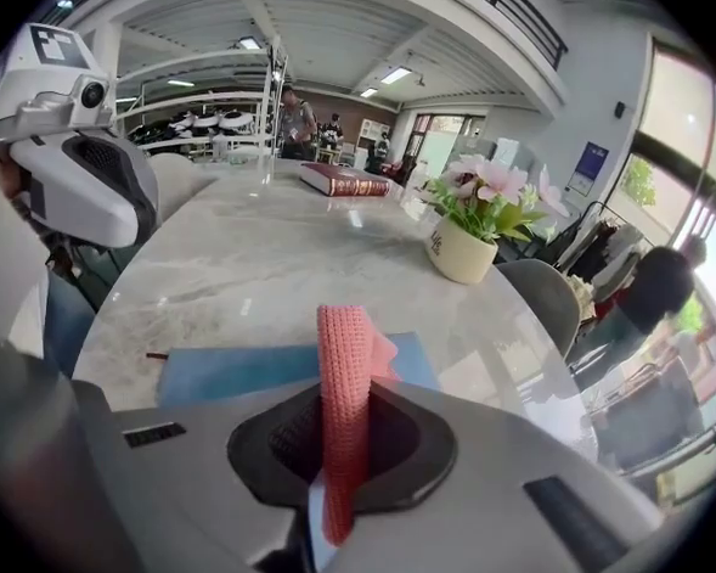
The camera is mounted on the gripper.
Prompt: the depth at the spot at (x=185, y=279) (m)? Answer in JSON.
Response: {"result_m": 0.15}

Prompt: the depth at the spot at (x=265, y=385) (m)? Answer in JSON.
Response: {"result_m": 0.11}

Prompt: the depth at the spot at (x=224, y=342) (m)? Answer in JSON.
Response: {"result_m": 0.13}

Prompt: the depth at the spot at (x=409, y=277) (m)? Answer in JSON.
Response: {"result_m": 0.26}

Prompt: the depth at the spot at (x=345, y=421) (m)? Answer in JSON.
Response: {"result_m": 0.07}

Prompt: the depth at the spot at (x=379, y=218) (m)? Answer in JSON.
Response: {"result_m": 0.40}

